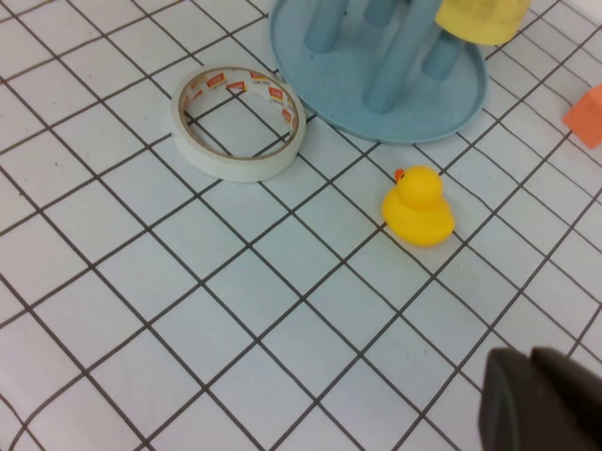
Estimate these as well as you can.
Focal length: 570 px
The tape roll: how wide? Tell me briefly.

That'd be about 90 mm.

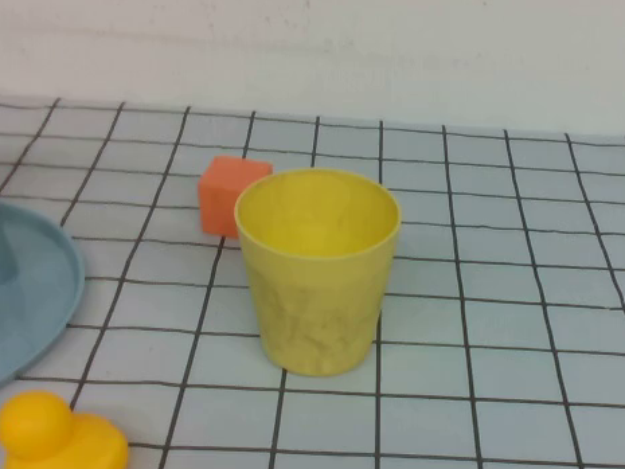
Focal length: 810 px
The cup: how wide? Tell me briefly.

That'd be about 65 mm.

